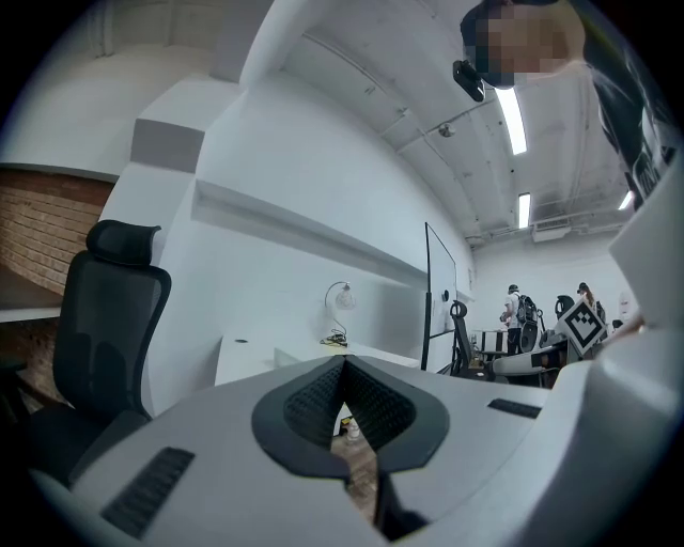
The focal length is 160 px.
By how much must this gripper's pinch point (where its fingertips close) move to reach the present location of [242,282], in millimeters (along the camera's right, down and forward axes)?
(-578, 3, 711)

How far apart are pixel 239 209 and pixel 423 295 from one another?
222.1cm

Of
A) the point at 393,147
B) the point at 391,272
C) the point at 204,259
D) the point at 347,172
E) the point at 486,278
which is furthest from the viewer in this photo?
the point at 486,278

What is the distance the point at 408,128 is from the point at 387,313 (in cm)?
232.9

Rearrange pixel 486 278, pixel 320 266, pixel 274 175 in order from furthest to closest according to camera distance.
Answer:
pixel 486 278 → pixel 320 266 → pixel 274 175

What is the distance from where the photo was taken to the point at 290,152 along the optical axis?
3.084ft

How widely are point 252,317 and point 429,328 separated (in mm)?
1148

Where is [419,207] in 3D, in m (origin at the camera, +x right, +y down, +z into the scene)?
(1.083, -0.925, 2.081)

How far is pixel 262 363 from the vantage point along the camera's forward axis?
19.97 inches

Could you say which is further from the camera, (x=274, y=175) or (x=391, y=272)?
(x=391, y=272)

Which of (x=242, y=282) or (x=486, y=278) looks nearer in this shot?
(x=242, y=282)

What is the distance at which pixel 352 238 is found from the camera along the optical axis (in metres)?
1.196

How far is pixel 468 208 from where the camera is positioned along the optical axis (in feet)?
9.412

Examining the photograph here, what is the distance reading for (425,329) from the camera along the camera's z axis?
1.042 m

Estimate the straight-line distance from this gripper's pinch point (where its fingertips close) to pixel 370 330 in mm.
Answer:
1357

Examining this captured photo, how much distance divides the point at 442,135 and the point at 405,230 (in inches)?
53.58

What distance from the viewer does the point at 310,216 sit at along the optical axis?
975 millimetres

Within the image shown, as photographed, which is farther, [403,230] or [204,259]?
[403,230]

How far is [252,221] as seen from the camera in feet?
2.930

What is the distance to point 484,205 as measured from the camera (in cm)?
288.4

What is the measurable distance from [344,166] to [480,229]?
171.33 inches

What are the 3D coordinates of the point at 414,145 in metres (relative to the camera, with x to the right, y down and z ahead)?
(1.013, -1.821, 1.849)

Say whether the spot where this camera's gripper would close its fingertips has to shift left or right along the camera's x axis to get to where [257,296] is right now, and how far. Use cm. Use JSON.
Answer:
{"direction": "left", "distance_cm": 50.8}

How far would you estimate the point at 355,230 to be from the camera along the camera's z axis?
120.0 centimetres

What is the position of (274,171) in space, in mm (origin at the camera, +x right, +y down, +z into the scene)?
(-426, -625, 854)

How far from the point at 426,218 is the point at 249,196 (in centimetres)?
231.2

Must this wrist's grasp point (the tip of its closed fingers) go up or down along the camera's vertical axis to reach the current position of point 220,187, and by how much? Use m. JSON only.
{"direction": "up", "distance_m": 0.500}
